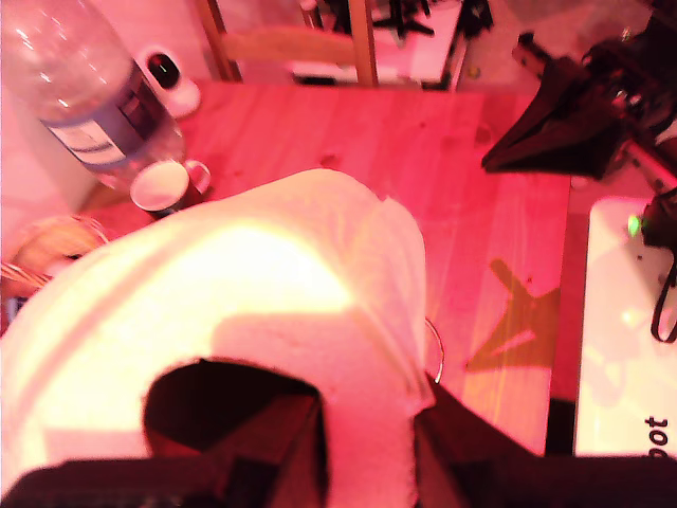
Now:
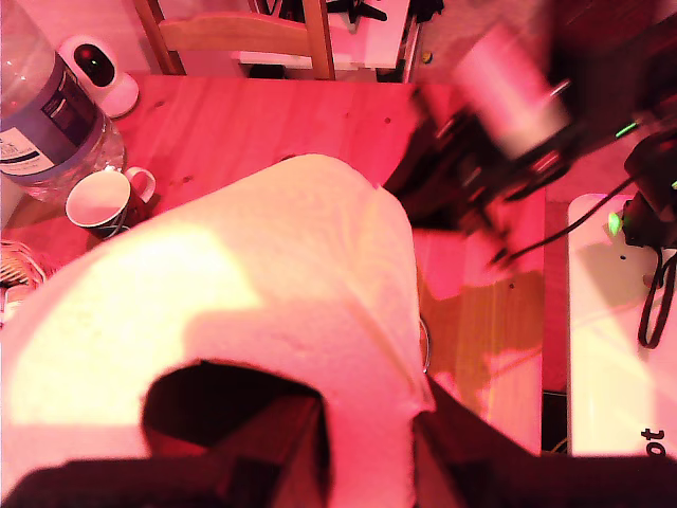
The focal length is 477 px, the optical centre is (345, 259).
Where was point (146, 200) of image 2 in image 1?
[201, 191]
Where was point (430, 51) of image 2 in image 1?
[478, 66]
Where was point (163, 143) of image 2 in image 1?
[218, 142]
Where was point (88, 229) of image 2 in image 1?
[150, 212]
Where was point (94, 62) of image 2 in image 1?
[164, 69]
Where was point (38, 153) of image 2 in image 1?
[112, 145]
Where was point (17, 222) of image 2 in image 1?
[90, 204]
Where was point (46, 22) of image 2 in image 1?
[123, 33]
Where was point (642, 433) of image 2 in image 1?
[646, 421]
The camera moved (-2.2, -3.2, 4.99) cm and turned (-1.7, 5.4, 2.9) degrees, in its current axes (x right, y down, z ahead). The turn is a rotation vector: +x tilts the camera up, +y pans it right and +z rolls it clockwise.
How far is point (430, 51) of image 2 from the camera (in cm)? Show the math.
In image 1: (478, 66)
Lens distortion: small
Without the rotation = (478, 66) rotated by (1.7, -5.4, -2.9) degrees = (422, 48)
Parallax in x = 422 - 430 = -8 px, too small to triangulate
Depth by eye ≈ 170.4 cm
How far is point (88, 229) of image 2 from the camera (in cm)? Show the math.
In image 1: (150, 212)
Lens distortion: small
Without the rotation = (150, 212) rotated by (1.7, -5.4, -2.9) degrees = (92, 207)
Parallax in y = 207 - 229 = -22 px
Pixels from centre = 207 - 259 = -52 px
Depth = (focal length * move down - pixels from centre * move ahead) / parallax = (477 * (-3.2) - (-52) * 4.99) / (-22) = (-1526.4 - (-259.48)) / (-22) = -1266.92 / (-22) = 57.6 cm
